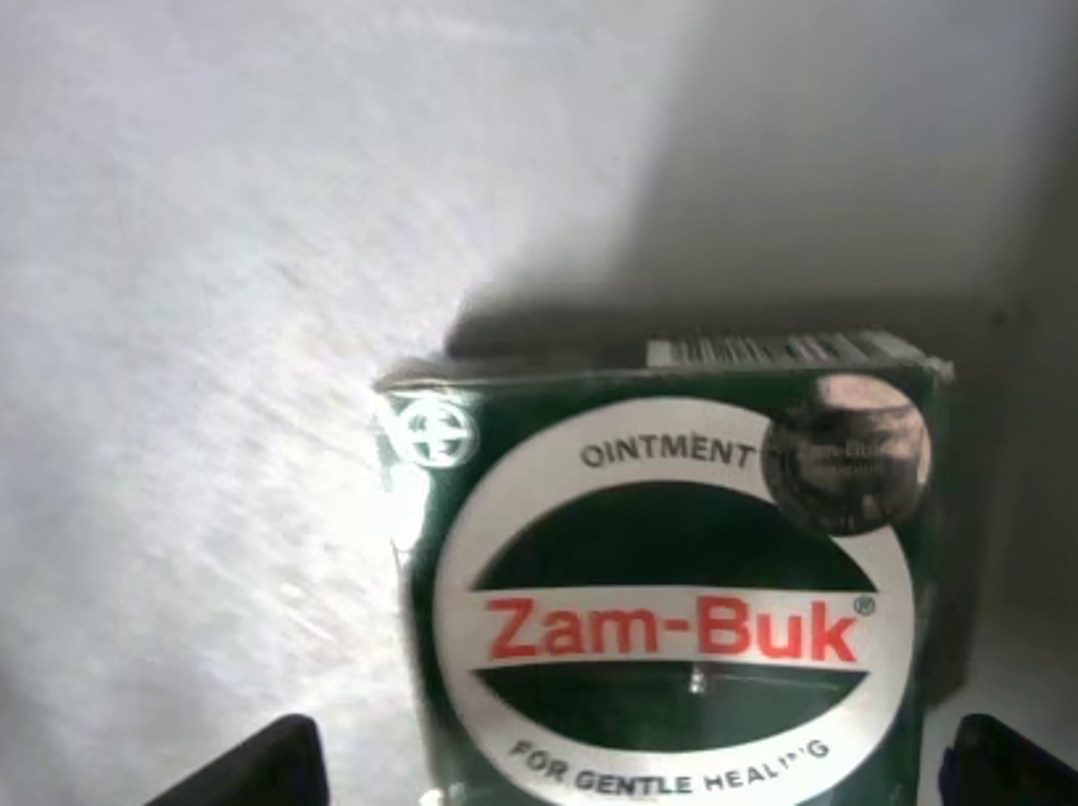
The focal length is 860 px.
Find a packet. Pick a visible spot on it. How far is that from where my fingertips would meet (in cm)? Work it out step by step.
Where the fingertips would meet: at (616, 765), depth ~ 9.5 cm
Packet: at (662, 496), depth ~ 9.0 cm
Forward = object depth - fingertip depth = 9.0 - 9.5 = -0.5 cm
Right of the fingertips ~ 0.5 cm
Down from the fingertips ~ -3.0 cm
Straight-line distance = sqrt(forward**2 + right**2 + down**2) = sqrt((-0.5)**2 + 0.5**2 + (-3.0)**2) = 3.1 cm
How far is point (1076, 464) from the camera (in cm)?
11.4
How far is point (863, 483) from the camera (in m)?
0.089
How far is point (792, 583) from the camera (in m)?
0.092
